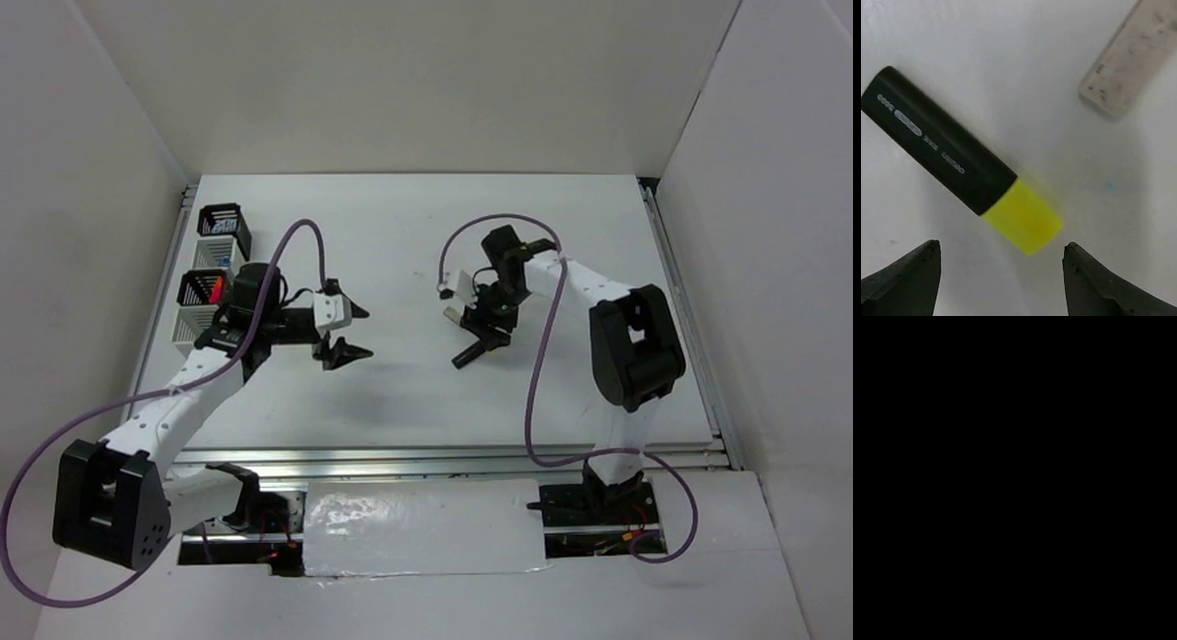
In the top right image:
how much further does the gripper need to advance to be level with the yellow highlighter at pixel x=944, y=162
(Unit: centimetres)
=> 3 cm
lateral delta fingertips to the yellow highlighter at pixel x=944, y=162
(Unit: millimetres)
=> Left by 25 mm
